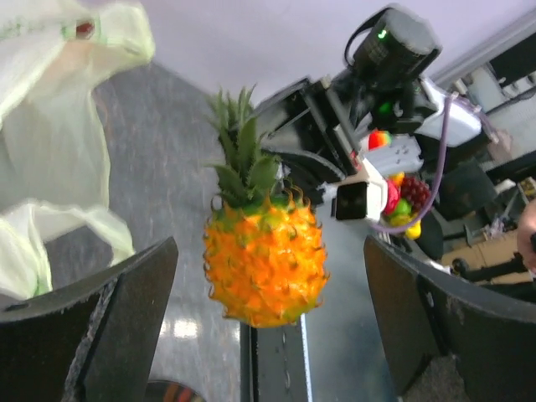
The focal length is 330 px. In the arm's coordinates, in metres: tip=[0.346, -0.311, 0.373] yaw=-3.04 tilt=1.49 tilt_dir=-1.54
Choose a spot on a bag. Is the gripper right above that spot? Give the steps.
Bag: at (47, 161)
Spot straight below the gripper: (75, 350)
Error right in the image ~ -0.105 m
Error up in the image ~ 0.188 m
Image right, in the arm's axes = (cos(yaw), sin(yaw)) = (cos(-3.04), sin(-3.04)) = (-0.995, -0.101)
Image up, in the arm's axes = (-sin(yaw), cos(yaw)) = (0.101, -0.995)
Move = error right * image right + error up * image up = -0.105 * (-0.995, -0.101) + 0.188 * (0.101, -0.995) = (0.123, -0.176) m
Target = tip + move = (0.346, -0.311) + (0.123, -0.176) = (0.469, -0.487) m
Length of the move = sqrt(0.123**2 + (-0.176)**2) = 0.215 m
Lined up (within 0.02 m)? 0.215 >= 0.02, so no
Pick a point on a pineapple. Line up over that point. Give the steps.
Pineapple: at (265, 255)
Spot straight below the gripper: (75, 350)
Error right in the image ~ 0.047 m
Error up in the image ~ 0.029 m
Image right, in the arm's axes = (cos(yaw), sin(yaw)) = (cos(-3.04), sin(-3.04)) = (-0.995, -0.101)
Image up, in the arm's axes = (-sin(yaw), cos(yaw)) = (0.101, -0.995)
Move = error right * image right + error up * image up = 0.047 * (-0.995, -0.101) + 0.029 * (0.101, -0.995) = (-0.044, -0.034) m
Target = tip + move = (0.346, -0.311) + (-0.044, -0.034) = (0.302, -0.345) m
Length of the move = sqrt((-0.044)**2 + (-0.034)**2) = 0.056 m
Already lined up (within 0.02 m)? 0.056 >= 0.02, so no
